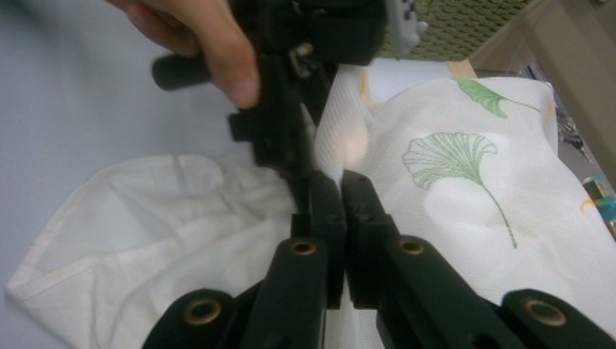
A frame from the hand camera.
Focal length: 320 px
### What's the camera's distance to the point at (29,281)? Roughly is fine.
19 cm.

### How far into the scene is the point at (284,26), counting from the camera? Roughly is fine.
14 cm.

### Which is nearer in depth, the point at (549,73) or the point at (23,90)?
The point at (23,90).

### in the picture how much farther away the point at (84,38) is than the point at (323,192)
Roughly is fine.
15 cm.

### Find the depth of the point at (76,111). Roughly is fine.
23 cm.

